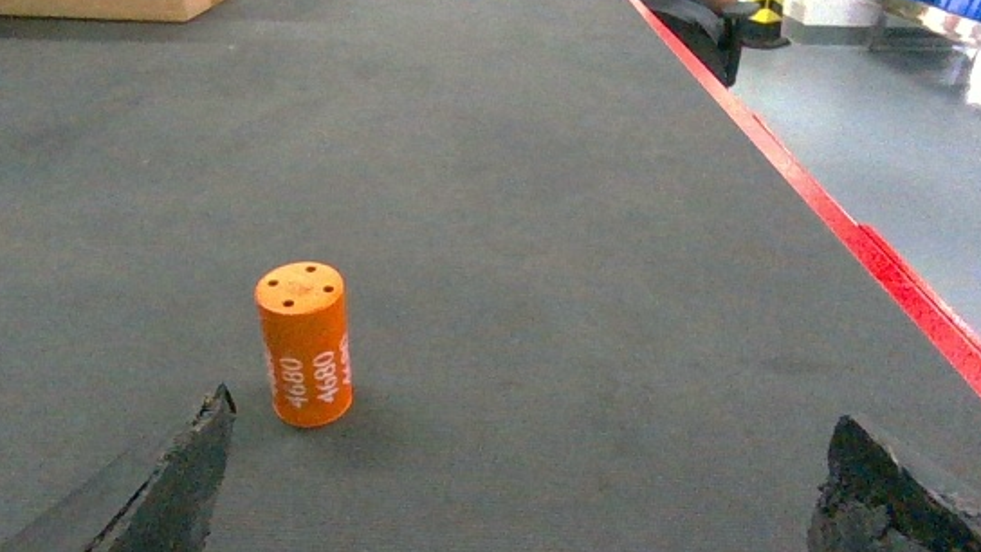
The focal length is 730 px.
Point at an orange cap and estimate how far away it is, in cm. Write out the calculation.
Location: (303, 345)
Endpoints: (297, 262), (312, 429)
Size in the image = √((312 - 297)² + (429 - 262)²) = 168 px
Physical size ≈ 9.2 cm
Depth = focal length · physical size / size in the image = 730 · 9.2 / 168 = 40.0 cm
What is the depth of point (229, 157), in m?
0.718
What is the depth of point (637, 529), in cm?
34.8
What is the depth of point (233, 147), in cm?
74.1
